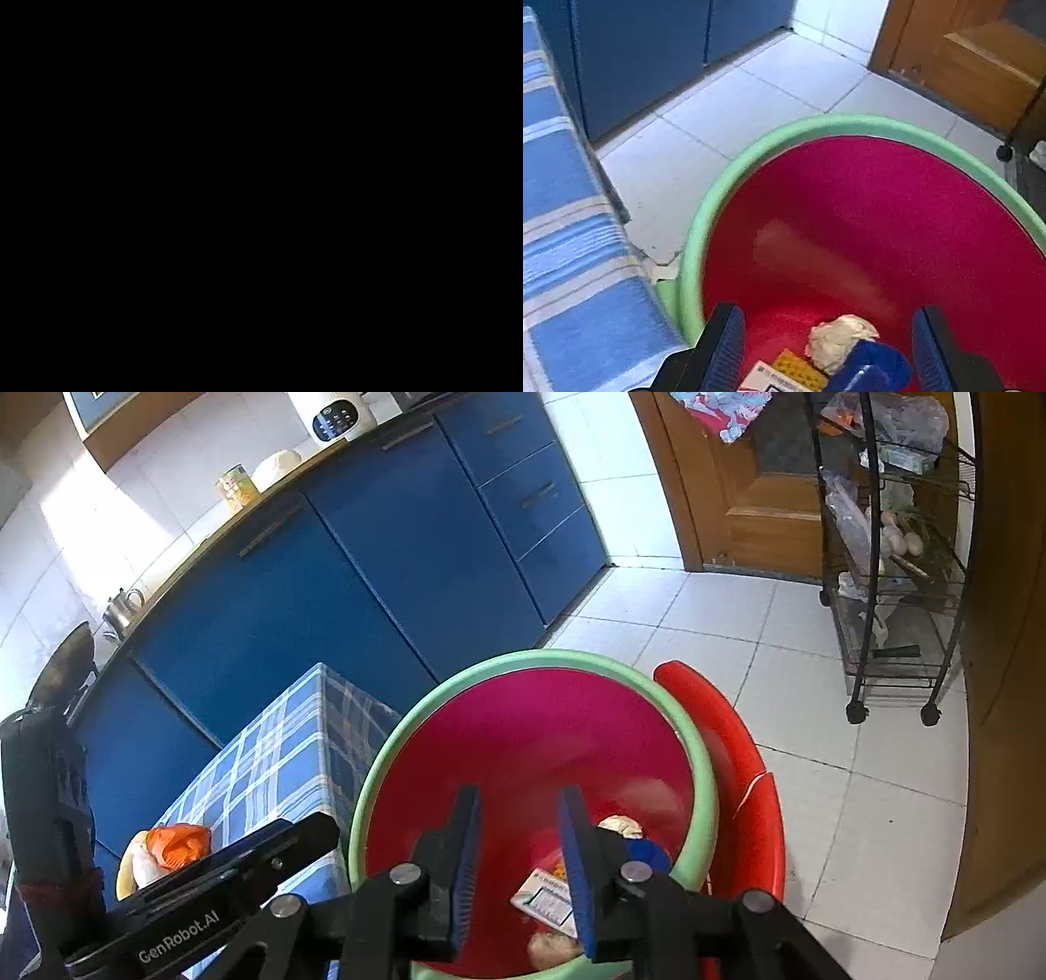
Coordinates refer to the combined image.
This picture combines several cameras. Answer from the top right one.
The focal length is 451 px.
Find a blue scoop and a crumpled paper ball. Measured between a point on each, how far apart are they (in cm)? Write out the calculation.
Blue scoop: at (869, 378), depth ≈ 38.1 cm
Crumpled paper ball: at (839, 338), depth ≈ 41.0 cm
Gap in the image plane ≈ 4.0 cm
Depth gap = 41.0 - 38.1 = 2.9 cm
Straight-line distance = √(gap in the image plane² + depth gap²) = √(4.0² + 2.9²) = 4.9 cm
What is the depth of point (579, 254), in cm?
17.0
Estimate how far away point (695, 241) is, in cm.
20.5
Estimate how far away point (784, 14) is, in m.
1.29
